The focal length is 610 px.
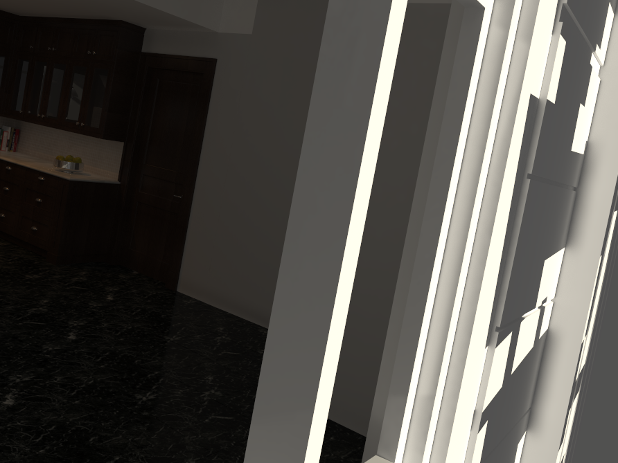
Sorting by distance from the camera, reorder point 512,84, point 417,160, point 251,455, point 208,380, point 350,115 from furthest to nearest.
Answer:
1. point 208,380
2. point 417,160
3. point 512,84
4. point 251,455
5. point 350,115

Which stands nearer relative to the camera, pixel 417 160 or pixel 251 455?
pixel 251 455

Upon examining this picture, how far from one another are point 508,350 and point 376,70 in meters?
1.46

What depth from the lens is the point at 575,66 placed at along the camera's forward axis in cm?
228

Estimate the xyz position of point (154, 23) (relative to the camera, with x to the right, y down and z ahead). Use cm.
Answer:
(-157, -210, 606)

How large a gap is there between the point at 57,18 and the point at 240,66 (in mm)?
2684

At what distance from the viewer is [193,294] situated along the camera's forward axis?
6.03 meters

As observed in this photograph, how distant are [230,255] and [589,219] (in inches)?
140

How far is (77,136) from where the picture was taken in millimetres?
7136

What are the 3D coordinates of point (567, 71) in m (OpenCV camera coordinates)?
(0.94, -0.58, 2.18)

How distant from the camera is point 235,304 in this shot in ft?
18.8

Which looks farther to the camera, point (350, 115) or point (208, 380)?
point (208, 380)

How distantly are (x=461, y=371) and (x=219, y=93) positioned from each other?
4483 mm

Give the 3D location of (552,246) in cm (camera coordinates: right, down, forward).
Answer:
(104, 6, 262)

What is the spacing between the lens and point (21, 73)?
7.30 meters

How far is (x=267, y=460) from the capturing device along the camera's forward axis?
137 cm

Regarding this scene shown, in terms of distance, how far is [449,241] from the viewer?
1.90 metres

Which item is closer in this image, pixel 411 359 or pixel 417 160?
pixel 411 359

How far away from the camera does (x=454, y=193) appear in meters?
1.88

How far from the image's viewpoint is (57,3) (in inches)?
233

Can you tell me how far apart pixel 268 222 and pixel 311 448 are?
4.22 metres

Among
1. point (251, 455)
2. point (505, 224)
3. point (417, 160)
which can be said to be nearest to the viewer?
point (251, 455)

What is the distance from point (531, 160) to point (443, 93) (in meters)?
0.38
